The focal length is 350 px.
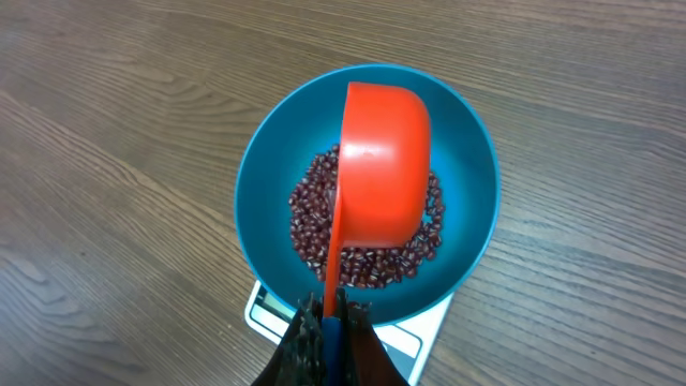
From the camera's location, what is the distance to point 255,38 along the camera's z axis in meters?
0.41

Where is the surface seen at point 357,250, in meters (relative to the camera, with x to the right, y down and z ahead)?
(0.012, 0.043, 0.255)

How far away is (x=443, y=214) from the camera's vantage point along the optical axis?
0.25 metres

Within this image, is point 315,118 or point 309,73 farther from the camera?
point 309,73

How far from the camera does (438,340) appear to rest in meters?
0.27

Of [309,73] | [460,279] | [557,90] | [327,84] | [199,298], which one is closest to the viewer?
[460,279]

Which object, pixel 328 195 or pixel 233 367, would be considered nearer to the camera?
pixel 328 195

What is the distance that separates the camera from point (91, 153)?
441 mm

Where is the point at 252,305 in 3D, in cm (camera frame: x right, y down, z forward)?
(-7.7, 10.0, 30.5)

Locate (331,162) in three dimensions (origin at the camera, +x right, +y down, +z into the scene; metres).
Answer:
(-0.007, -0.023, 0.282)

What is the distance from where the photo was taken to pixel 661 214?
0.25 metres

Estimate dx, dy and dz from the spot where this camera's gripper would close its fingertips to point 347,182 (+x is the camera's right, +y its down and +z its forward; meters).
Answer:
(0.003, -0.038, 0.017)

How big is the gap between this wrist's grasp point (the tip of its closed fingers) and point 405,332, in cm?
18.3

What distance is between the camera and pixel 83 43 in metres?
0.51

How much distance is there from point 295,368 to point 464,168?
0.20 m

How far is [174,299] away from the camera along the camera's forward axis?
1.141 ft

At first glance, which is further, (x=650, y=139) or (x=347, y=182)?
(x=650, y=139)

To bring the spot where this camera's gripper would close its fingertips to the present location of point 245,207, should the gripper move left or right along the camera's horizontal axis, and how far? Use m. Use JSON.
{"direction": "left", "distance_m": 0.065}

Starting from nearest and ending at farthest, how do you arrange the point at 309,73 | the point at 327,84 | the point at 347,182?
the point at 347,182, the point at 327,84, the point at 309,73

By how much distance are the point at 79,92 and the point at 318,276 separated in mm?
463

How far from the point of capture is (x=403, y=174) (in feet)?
0.37

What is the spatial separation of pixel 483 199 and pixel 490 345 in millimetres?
124

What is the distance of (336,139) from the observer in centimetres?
28.7

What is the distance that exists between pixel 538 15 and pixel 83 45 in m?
0.60

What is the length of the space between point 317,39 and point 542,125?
0.802 feet

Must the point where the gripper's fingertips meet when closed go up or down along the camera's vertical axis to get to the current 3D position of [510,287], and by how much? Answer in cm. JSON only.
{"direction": "down", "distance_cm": 3.9}

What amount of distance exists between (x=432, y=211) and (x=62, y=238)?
436mm
